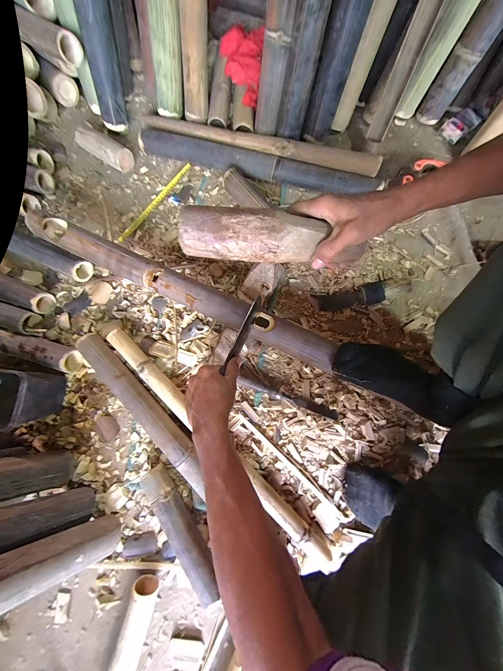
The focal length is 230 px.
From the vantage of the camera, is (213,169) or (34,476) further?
(213,169)

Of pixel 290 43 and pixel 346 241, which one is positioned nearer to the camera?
pixel 346 241

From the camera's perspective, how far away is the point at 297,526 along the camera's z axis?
45.7cm

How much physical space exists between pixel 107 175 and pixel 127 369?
56.1cm

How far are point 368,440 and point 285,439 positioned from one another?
18.3 cm

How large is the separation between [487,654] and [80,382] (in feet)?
2.466

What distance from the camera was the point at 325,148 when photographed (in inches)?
21.94

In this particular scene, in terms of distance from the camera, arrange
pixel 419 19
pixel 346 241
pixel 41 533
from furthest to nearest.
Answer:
1. pixel 419 19
2. pixel 41 533
3. pixel 346 241

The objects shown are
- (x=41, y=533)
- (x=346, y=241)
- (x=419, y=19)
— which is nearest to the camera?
(x=346, y=241)

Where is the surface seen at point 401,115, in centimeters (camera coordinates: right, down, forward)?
(41.9, -61.3, 64.5)

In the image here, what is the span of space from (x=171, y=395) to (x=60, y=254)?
435 mm

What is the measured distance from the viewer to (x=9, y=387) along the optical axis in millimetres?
491

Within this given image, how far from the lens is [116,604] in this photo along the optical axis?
1.573ft

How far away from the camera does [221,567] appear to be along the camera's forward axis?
0.763ft

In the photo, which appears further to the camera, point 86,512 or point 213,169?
point 213,169

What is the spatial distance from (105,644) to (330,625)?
1.765 feet

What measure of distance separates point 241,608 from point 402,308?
2.020ft

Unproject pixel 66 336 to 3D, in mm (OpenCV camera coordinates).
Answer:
(-461, 2, 578)

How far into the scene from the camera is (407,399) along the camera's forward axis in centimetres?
40.9

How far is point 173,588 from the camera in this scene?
48.2cm

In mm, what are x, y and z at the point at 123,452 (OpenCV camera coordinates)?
(-296, 270, 536)

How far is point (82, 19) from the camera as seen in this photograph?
1.634ft

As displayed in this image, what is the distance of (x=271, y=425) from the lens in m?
0.531
